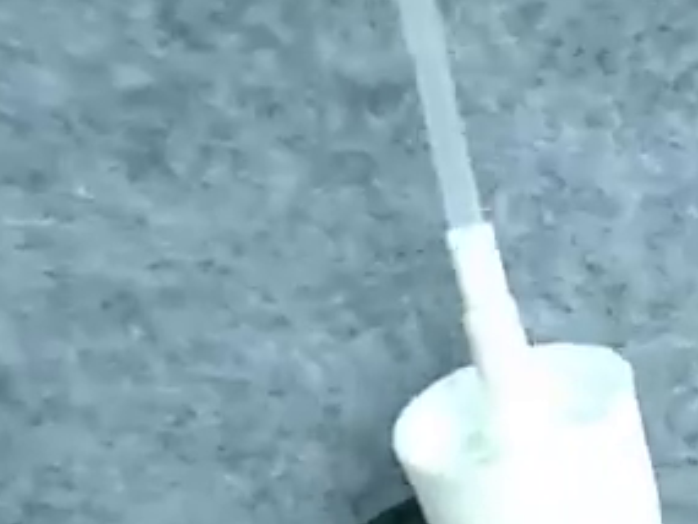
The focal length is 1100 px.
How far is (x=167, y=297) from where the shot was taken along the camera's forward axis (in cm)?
12.0

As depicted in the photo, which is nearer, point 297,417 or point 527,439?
point 527,439

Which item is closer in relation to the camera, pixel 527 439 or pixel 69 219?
pixel 527 439

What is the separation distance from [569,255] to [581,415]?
0.71 inches

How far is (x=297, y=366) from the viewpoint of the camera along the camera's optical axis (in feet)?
0.392

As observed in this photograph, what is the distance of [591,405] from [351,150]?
0.113 feet

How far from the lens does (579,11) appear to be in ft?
0.338

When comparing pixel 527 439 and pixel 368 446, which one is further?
pixel 368 446

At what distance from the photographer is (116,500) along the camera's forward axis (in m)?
0.129

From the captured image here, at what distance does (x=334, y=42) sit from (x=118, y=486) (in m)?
0.056

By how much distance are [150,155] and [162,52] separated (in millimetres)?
10

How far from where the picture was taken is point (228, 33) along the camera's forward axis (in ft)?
0.363

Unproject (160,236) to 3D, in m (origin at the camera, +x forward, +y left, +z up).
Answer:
(0.118, 0.019, 0.002)

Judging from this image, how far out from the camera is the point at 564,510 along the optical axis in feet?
0.332

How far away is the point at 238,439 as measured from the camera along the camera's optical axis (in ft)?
0.405

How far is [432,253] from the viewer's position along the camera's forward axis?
113 mm

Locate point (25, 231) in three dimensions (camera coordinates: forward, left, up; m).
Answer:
(0.121, 0.033, 0.003)

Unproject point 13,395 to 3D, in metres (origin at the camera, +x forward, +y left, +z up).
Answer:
(0.127, 0.037, -0.015)

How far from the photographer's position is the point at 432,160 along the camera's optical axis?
0.361 ft

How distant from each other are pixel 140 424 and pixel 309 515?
0.83 inches
